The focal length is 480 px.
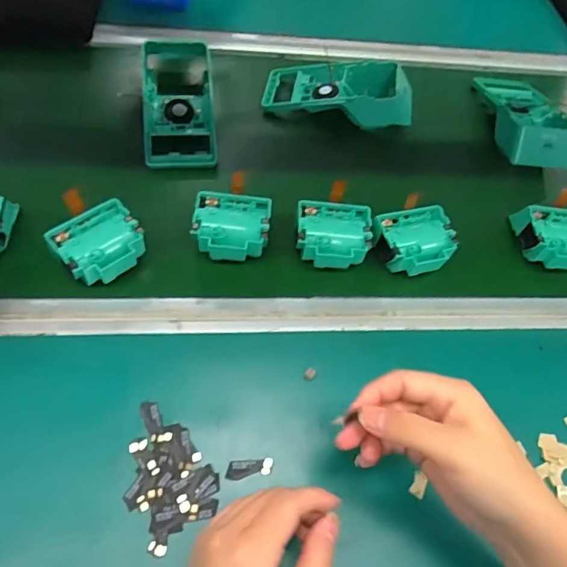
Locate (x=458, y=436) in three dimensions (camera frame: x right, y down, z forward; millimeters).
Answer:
(108, 95, 297)

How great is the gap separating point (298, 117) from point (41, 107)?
0.323 meters

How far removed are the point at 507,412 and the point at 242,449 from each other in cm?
25.1

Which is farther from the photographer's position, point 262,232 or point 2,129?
point 2,129

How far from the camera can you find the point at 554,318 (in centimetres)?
50.7

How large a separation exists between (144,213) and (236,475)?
29.3cm

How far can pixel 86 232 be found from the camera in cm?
44.9

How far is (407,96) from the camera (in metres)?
0.617

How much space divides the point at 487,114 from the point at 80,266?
0.560 metres

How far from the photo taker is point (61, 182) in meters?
0.531

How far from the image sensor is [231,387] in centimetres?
41.5

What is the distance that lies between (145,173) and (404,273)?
0.311m

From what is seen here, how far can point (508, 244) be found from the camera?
56.9cm

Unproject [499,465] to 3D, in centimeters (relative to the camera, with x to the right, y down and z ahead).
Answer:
(13.0, 10.9, 28.9)

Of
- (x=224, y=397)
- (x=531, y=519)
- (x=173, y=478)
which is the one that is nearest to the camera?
(x=531, y=519)

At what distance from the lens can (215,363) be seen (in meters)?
0.426

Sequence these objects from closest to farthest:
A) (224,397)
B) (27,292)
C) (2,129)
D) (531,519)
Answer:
(531,519)
(224,397)
(27,292)
(2,129)

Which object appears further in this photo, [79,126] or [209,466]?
[79,126]

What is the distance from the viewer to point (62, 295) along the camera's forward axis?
1.497 ft

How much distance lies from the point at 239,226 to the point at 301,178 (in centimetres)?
18.8

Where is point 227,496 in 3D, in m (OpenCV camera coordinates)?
(-0.043, 0.164, 0.370)

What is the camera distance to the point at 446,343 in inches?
18.57
